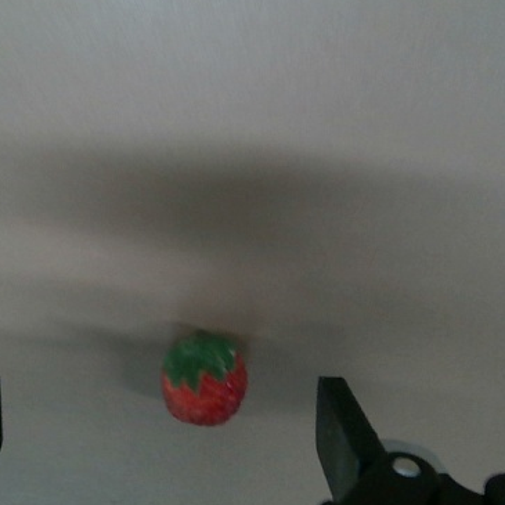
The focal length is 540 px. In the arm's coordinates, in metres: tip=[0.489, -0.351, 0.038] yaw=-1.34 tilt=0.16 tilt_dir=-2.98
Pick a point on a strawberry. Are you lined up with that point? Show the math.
Strawberry: pixel (204, 367)
Where the gripper would land: (168, 318)
Error right in the picture ≈ 0.013 m
Error up in the picture ≈ -0.008 m
Picture right, in the arm's axes = (cos(yaw), sin(yaw)) = (cos(-1.34), sin(-1.34)) = (0.229, -0.973)
Picture up, in the arm's axes = (-sin(yaw), cos(yaw)) = (0.973, 0.229)
Move = error right × picture right + error up × picture up = 0.013 × (0.229, -0.973) + (-0.008) × (0.973, 0.229) = (-0.005, -0.014) m
New position = tip + move = (0.489, -0.351) + (-0.005, -0.014) = (0.484, -0.365) m
Length of the move = √((-0.005)² + (-0.014)²) = 0.015 m
Lined up (within 0.02 m)? 0.015 < 0.02, so yes
